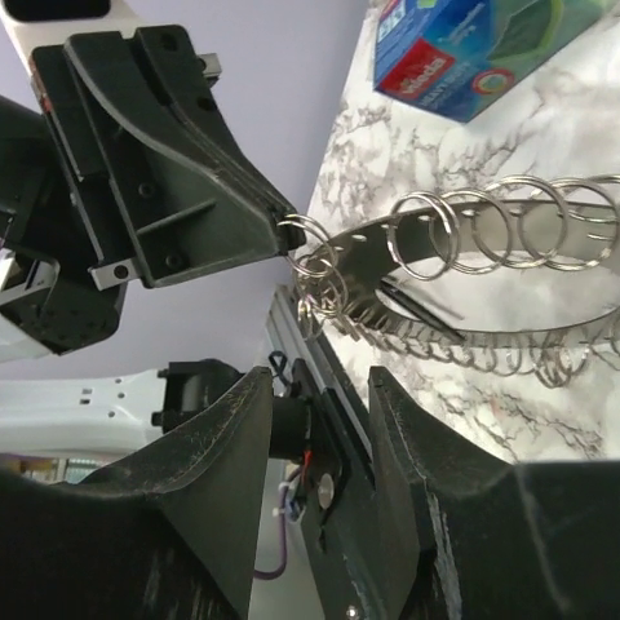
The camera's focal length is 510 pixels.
Which vertical rule-of-thirds line is the blue box at (448, 54) nearer to: left or right?
Options: left | right
=> right
In a left-right mirrored copy of this photo, which side shows the blue box at (448, 54), left or right?
Options: right | left
=> left
